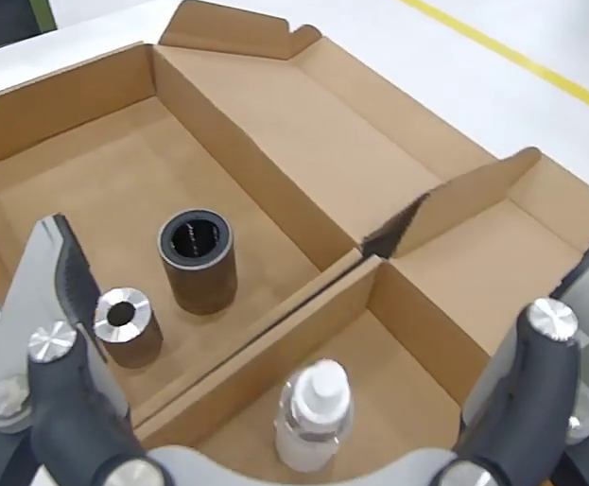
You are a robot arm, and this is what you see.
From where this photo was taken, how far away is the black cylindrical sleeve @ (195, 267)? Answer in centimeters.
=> 31.2 centimeters
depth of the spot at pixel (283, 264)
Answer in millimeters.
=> 393 millimeters
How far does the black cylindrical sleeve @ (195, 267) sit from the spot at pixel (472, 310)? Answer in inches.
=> 7.5 inches
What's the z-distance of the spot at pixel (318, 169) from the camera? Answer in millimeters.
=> 381 millimeters
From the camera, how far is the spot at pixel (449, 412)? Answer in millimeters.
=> 333 millimeters
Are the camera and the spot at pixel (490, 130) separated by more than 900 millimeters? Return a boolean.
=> true
